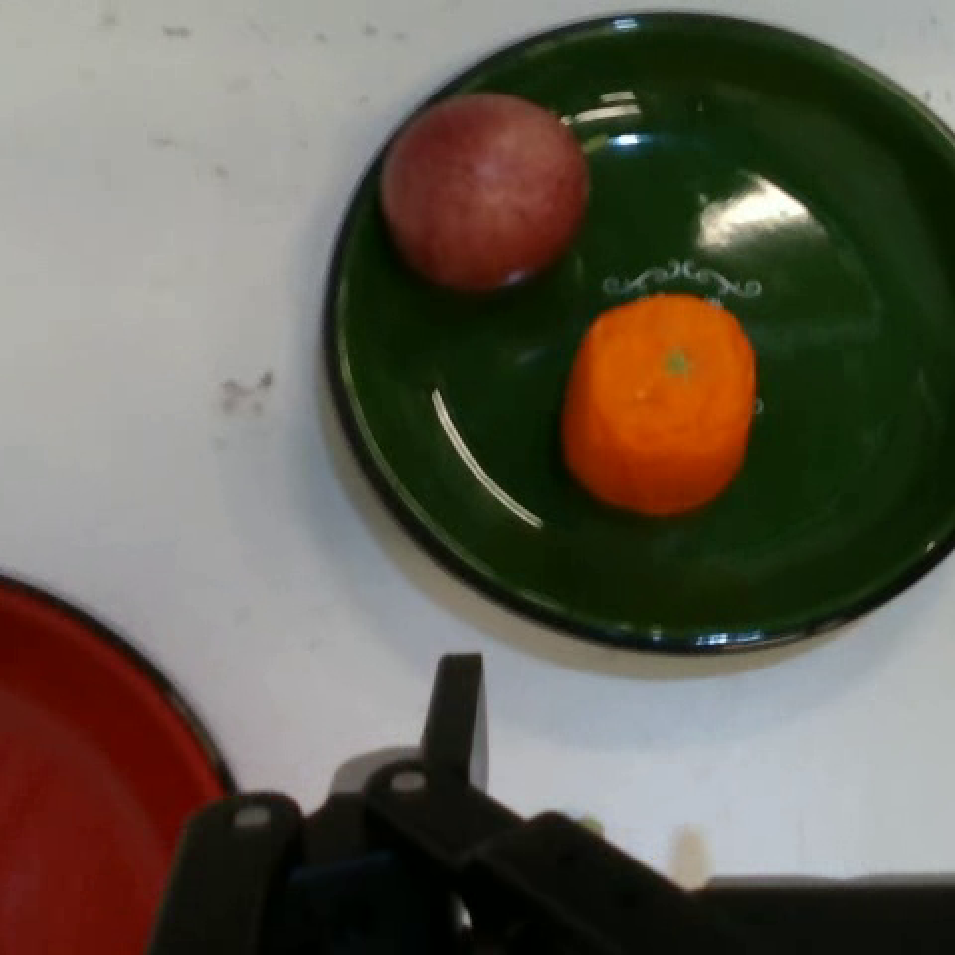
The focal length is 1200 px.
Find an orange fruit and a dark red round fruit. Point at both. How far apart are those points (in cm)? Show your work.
Orange fruit: at (663, 404), depth ≈ 35.1 cm
Dark red round fruit: at (482, 193), depth ≈ 36.8 cm
Gap across the image ≈ 8.5 cm
Depth gap = 36.8 − 35.1 = 1.7 cm
Total distance = √(gap across the image² + depth gap²) = √(8.5² + 1.7²) = 8.7 cm
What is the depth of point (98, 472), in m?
0.396
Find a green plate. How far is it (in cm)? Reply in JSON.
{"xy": [884, 199], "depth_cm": 42.3}
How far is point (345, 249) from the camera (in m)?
0.390
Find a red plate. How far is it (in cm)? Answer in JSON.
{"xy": [8, 778], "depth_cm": 35.5}
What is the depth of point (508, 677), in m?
0.372
